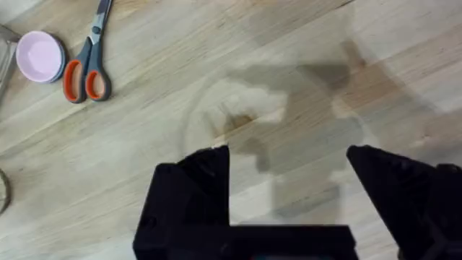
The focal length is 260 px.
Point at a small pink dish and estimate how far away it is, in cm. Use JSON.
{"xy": [41, 55], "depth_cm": 42.2}
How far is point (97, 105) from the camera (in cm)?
42.8
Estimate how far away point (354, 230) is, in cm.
38.8
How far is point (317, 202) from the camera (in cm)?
39.1
